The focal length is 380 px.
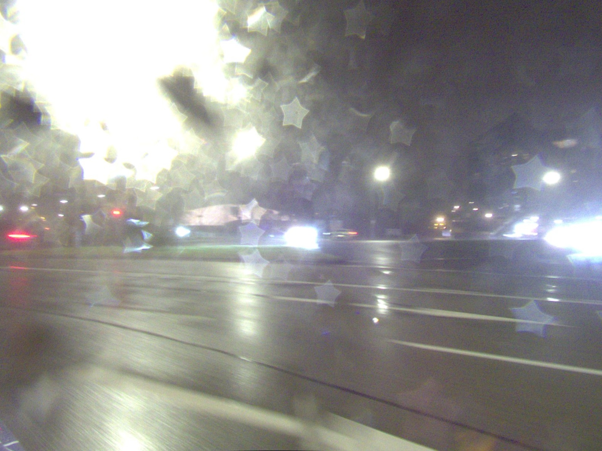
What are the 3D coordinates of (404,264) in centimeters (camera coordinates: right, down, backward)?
(371, 136, -1380)

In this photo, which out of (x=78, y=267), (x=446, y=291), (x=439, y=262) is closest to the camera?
(x=446, y=291)

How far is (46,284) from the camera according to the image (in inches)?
359

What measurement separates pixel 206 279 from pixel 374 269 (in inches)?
206

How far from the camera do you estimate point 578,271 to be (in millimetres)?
11320

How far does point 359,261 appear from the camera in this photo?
48.7ft

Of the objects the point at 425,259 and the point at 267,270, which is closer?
the point at 267,270

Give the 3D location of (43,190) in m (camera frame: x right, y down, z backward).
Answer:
(-13.02, -1.70, -18.22)

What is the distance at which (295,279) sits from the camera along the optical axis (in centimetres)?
1014

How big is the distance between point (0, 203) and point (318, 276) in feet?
64.7

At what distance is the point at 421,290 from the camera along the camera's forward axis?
8.52m

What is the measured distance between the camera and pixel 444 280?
31.7 ft

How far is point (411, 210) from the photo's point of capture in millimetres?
62057

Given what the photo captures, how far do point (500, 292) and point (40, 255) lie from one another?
1752cm

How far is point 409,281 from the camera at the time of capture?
9755 millimetres

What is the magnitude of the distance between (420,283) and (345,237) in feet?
158

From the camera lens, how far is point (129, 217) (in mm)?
41900

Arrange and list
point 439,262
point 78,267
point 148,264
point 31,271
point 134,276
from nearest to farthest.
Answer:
point 134,276
point 31,271
point 78,267
point 148,264
point 439,262

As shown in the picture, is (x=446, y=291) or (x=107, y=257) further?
(x=107, y=257)

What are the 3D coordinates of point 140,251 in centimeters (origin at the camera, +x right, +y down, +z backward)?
(-745, 117, -1704)

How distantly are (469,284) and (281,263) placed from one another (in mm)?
6644

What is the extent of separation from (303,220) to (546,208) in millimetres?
54813

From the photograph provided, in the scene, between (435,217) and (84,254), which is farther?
(435,217)
